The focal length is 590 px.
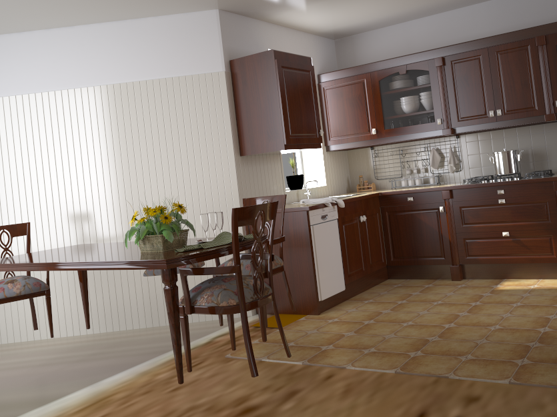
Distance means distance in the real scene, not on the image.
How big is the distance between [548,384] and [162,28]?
367 cm

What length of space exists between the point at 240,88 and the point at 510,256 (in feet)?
8.51

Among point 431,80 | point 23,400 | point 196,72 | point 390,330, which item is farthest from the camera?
point 431,80

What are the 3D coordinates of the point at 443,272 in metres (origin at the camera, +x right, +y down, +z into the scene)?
(1.45, 0.56, 5.17)

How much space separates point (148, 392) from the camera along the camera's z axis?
3.25 m

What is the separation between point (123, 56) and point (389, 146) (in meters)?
2.73

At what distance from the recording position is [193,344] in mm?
4118

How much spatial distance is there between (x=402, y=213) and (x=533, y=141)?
132 cm

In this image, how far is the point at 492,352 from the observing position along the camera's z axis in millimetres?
3153

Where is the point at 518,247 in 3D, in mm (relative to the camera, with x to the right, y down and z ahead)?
(1949, 317, 4754)

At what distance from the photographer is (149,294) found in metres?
4.76

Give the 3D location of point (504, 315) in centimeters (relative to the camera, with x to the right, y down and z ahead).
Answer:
(146, 69, 381)

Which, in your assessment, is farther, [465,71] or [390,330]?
[465,71]

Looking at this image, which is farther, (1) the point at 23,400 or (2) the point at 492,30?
(2) the point at 492,30

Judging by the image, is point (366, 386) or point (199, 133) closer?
point (366, 386)

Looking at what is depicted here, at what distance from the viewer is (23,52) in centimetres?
472

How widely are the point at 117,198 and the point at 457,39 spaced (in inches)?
134

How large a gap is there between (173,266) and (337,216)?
238 centimetres

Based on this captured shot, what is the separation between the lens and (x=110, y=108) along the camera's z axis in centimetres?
469

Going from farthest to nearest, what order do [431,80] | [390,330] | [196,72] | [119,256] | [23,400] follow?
[431,80] → [196,72] → [390,330] → [23,400] → [119,256]

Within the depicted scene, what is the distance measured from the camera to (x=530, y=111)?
468 centimetres

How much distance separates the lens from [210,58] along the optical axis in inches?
183

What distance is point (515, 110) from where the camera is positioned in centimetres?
475
